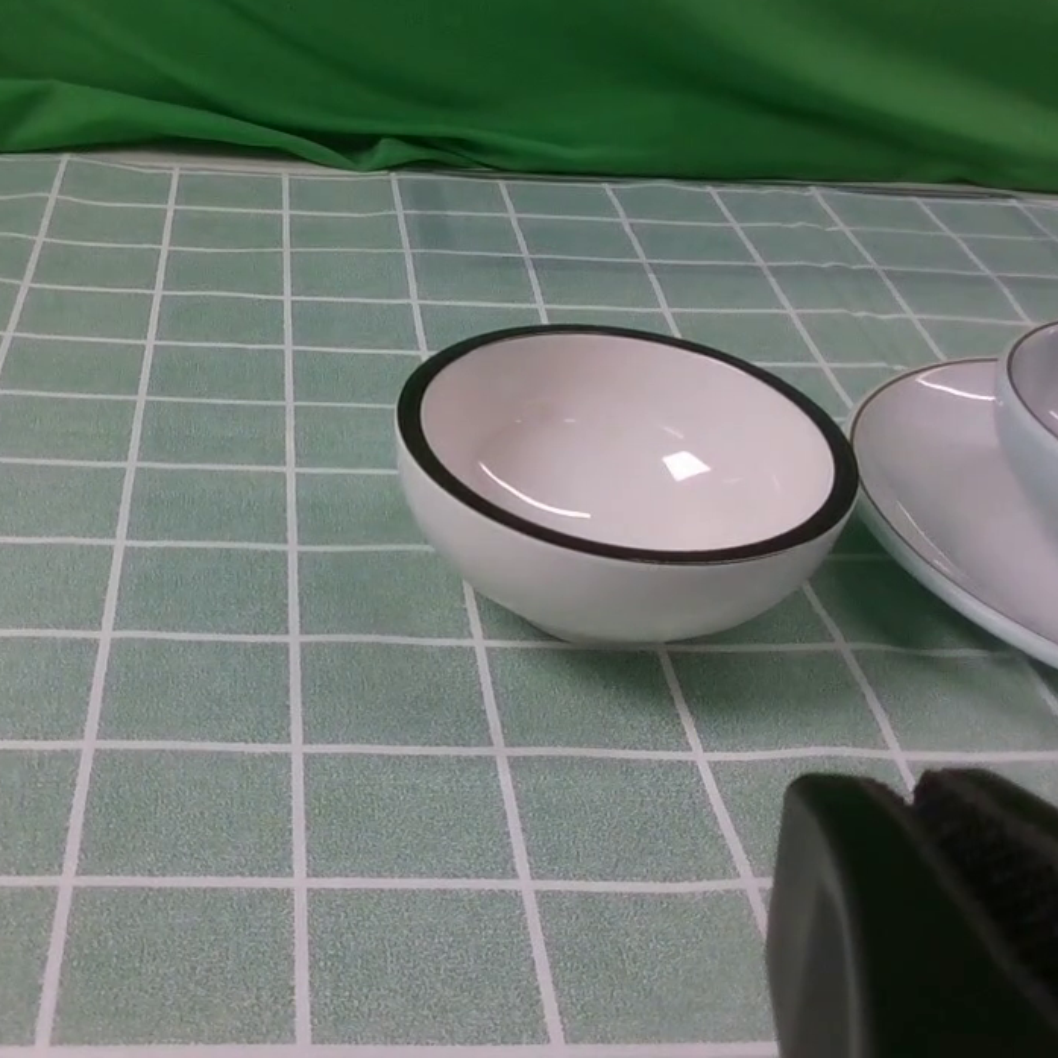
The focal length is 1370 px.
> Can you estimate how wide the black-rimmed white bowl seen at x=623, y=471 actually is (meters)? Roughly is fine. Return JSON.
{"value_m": 0.11}
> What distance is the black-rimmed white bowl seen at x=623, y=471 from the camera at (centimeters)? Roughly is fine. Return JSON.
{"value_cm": 37}
